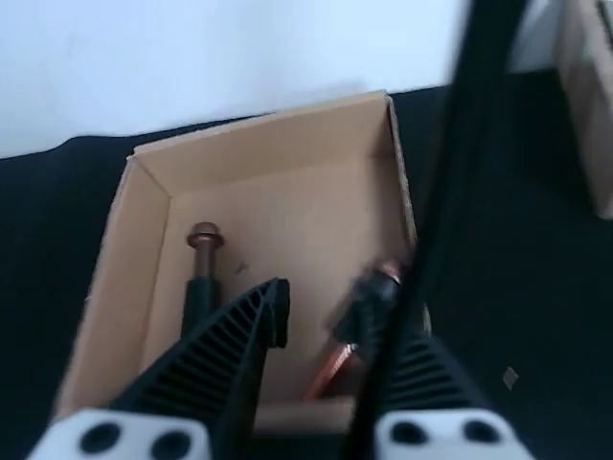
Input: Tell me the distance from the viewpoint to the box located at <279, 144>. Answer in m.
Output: 0.245 m
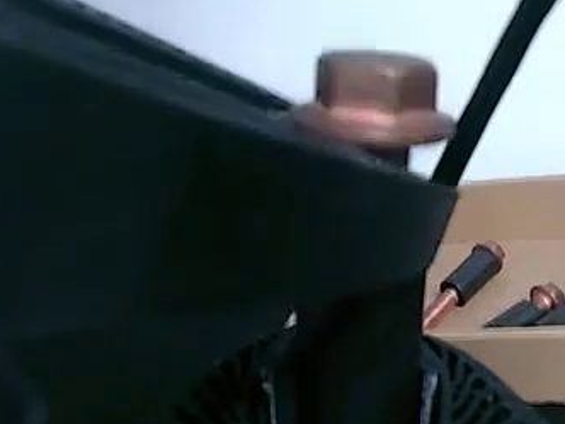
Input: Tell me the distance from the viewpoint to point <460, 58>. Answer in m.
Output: 0.481 m
